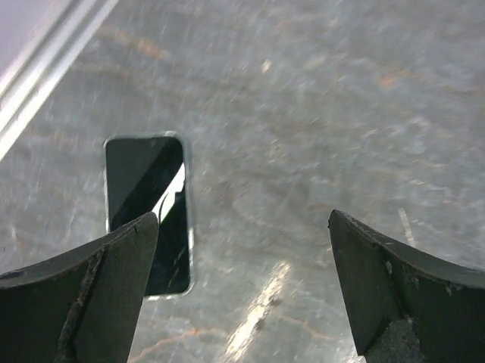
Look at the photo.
Q: What's the approach-axis offset to the phone from the fingertips?
A: ~9.6 centimetres.
Q: Side of the phone with respect to the end effector: left or right?
A: Left.
